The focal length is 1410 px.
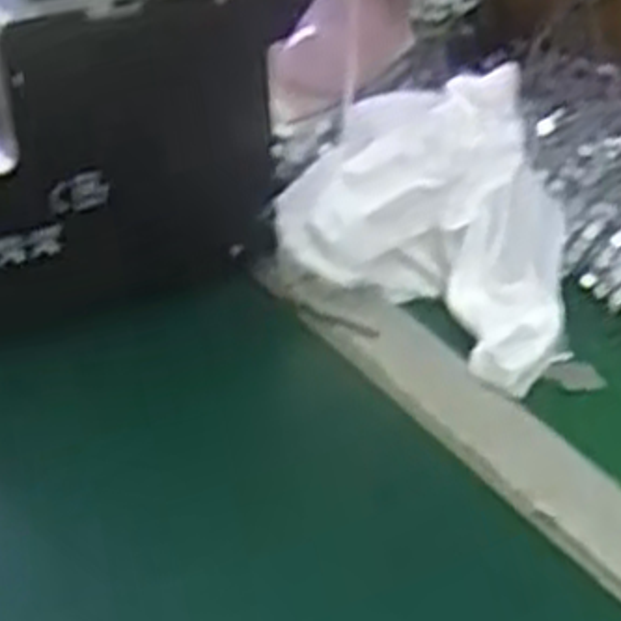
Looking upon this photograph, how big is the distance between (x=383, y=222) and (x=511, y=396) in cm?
11.1

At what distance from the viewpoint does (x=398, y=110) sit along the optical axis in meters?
0.718

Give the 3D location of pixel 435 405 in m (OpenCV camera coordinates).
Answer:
(0.055, 0.042, 0.623)

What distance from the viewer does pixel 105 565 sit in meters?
0.601

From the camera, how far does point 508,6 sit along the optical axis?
3.548 feet

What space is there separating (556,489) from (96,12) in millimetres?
303

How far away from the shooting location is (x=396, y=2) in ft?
3.261

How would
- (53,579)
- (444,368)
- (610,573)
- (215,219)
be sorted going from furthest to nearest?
(215,219), (444,368), (53,579), (610,573)

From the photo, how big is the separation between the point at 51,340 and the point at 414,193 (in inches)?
7.22

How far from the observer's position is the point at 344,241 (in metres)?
0.689

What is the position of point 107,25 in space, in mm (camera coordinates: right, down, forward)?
(-90, -127, 651)

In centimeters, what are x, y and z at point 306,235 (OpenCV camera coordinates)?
(-0.2, -3.6, 69.9)

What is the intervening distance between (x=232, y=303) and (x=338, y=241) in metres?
0.061

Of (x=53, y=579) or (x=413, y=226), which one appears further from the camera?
(x=413, y=226)

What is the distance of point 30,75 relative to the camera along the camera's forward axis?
649mm

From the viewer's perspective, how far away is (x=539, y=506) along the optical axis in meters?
0.551

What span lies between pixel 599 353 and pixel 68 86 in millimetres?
287

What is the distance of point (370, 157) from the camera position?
692 mm

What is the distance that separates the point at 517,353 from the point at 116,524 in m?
0.191

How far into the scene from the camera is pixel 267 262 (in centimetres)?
71.4

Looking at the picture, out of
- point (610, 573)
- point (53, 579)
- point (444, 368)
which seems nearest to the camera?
point (610, 573)

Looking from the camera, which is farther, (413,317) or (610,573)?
(413,317)
